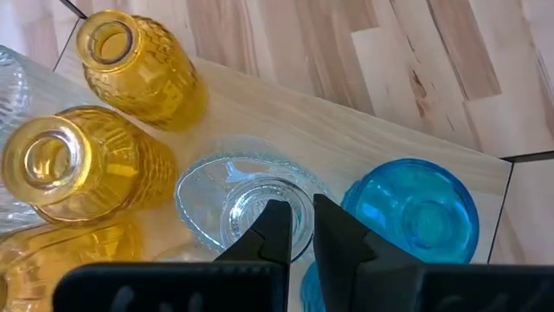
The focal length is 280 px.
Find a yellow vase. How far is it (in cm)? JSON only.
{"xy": [141, 74], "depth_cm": 15.7}
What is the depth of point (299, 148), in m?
0.236
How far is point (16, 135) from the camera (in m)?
0.141
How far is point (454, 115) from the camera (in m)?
0.282
